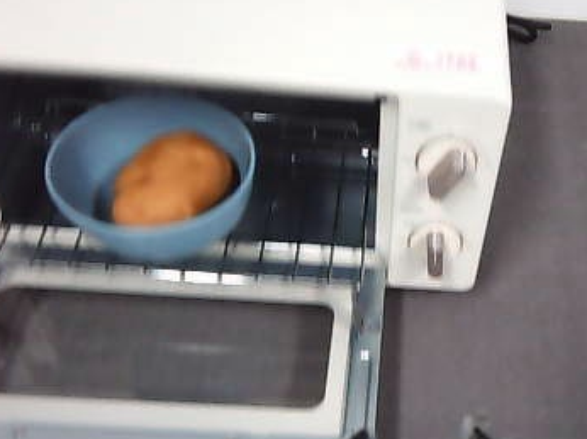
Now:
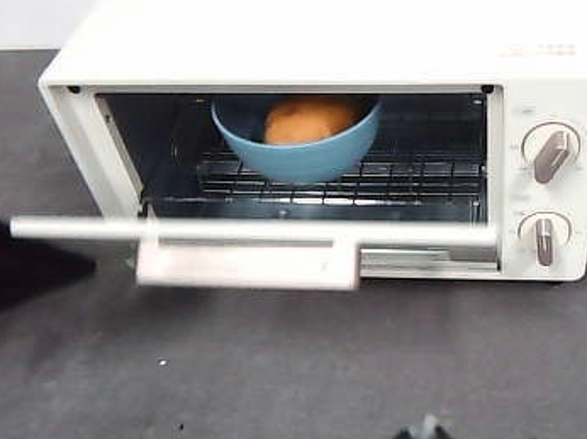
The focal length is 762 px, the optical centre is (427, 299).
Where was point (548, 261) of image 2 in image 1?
[438, 274]
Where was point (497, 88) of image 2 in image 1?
[392, 100]
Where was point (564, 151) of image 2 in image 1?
[459, 169]
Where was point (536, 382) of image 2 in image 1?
[421, 397]
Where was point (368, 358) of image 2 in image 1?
[243, 368]
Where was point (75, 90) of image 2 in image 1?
out of view
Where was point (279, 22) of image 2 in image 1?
out of view
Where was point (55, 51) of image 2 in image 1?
out of view
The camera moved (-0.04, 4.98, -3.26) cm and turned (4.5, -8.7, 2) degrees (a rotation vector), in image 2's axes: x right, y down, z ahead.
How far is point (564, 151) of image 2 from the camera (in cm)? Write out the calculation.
In image 1: (459, 169)
Lens distortion: small
Without the rotation = (459, 169) rotated by (-4.5, 8.7, -2) degrees = (572, 225)
Disparity in y = 225 - 151 = 74 px
Pixels from centre = 225 - 299 = -74 px
Depth = (focal length * move down - pixels from centre * move ahead) / disparity = (762 * 4.98 - (-74) * (-3.26)) / 74 = (3794.76 - 241.24) / 74 = 3553.52 / 74 = 48.0 cm
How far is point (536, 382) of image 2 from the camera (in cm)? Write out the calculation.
In image 1: (421, 397)
Lens distortion: small
Without the rotation = (421, 397) rotated by (-4.5, 8.7, -2) degrees = (543, 458)
Disparity in y = 458 - 382 = 76 px
Pixels from centre = 458 - 299 = 159 px
Depth = (focal length * move down - pixels from centre * move ahead) / disparity = (762 * 4.98 - 159 * (-3.26)) / 76 = (3794.76 - (-518.34)) / 76 = 4313.1 / 76 = 56.8 cm
